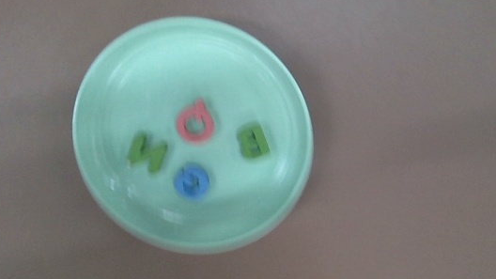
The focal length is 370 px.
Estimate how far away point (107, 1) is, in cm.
28.9
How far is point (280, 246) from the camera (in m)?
0.364
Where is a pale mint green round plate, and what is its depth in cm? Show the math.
Location: (168, 64)
Opposite edges: (105, 49), (278, 222)
Span in the image = sqrt((278 - 105)^2 + (222 - 49)^2) = 245 px
True span ≈ 19.8 cm
Depth = focal length * true span / span in the image = 370 * 19.8 / 245 = 29.9 cm
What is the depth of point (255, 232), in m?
0.330
